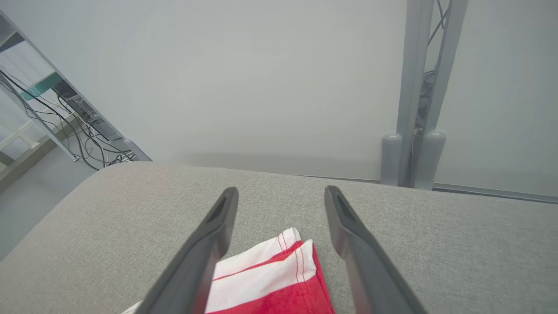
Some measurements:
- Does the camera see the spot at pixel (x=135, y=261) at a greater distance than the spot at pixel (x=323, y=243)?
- Yes.
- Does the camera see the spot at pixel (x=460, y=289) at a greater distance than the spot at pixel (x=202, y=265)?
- Yes.
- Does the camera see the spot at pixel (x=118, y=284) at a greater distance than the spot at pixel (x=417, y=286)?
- Yes.
